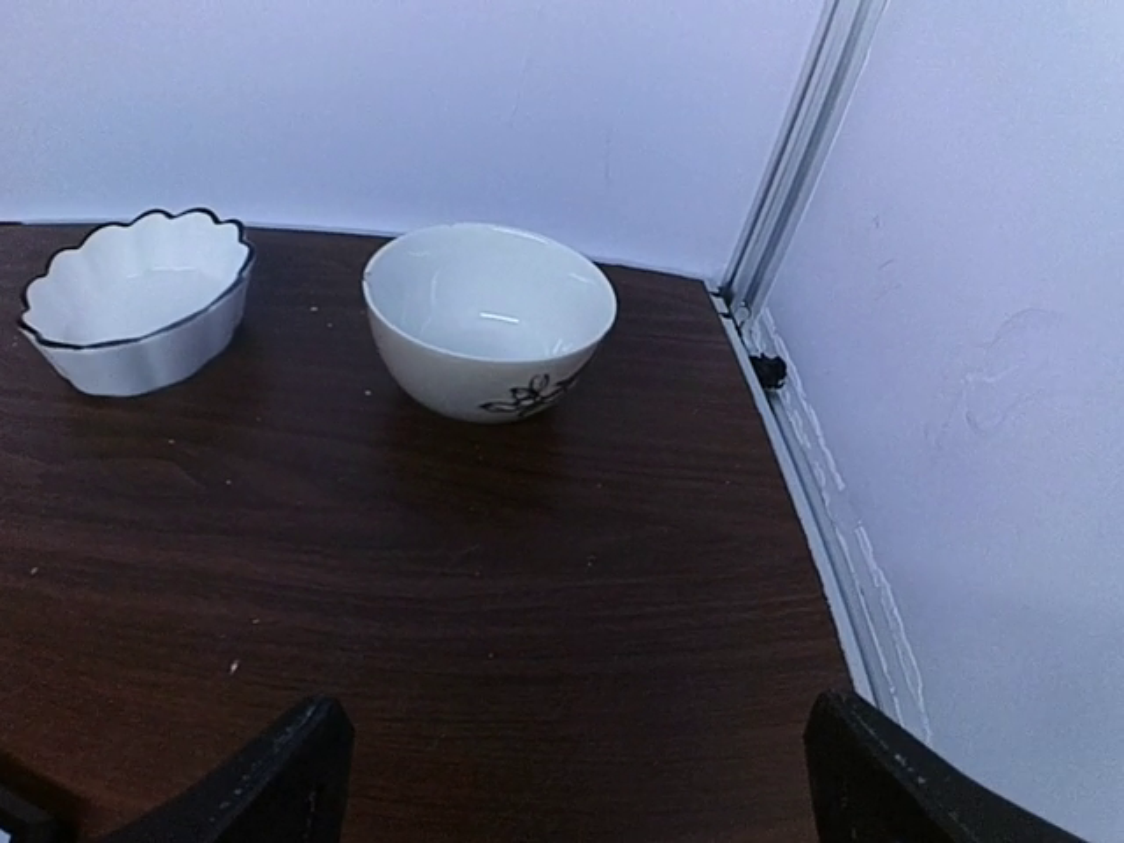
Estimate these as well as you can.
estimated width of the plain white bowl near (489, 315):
0.105 m
